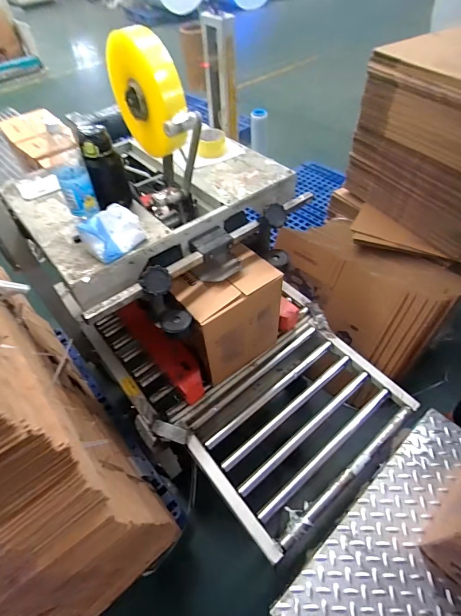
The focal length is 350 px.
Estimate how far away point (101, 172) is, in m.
0.78
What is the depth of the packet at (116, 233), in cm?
76.7
